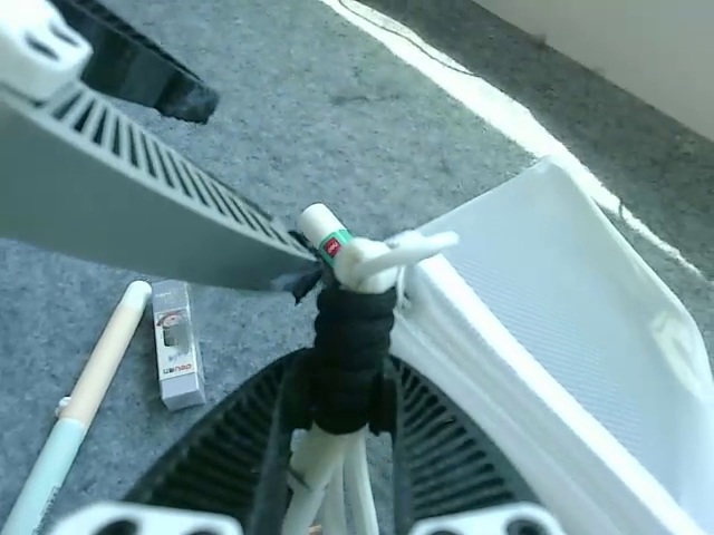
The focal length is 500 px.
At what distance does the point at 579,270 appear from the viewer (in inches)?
11.96

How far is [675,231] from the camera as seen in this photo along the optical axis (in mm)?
346

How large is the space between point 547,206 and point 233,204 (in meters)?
0.28

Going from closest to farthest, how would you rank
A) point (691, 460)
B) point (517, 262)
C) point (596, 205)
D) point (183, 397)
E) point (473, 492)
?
1. point (473, 492)
2. point (183, 397)
3. point (691, 460)
4. point (517, 262)
5. point (596, 205)

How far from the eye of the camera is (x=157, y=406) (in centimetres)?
21.9

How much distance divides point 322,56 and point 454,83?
0.11 meters

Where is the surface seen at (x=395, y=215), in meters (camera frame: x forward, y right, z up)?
(0.311, 0.015, 0.032)

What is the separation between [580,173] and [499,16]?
0.22 meters

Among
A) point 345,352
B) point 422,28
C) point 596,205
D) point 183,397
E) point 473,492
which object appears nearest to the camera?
point 473,492

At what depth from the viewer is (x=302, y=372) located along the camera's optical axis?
11.7cm

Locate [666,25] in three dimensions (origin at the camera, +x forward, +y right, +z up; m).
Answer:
(0.403, 0.237, 0.195)

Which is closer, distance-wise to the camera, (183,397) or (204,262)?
(204,262)

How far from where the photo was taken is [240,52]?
0.40m

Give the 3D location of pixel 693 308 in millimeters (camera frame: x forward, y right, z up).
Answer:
(304, 194, -24)

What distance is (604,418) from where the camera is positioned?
0.24m

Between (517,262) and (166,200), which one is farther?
(517,262)

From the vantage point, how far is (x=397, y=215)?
31.1 centimetres

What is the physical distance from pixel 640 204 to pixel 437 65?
0.20m

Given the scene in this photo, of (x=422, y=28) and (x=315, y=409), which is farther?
(x=422, y=28)

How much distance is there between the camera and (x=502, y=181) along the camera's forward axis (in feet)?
1.15

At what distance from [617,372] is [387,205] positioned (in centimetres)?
16.0

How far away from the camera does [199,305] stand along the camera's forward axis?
0.25m

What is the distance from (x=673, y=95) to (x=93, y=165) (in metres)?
0.48
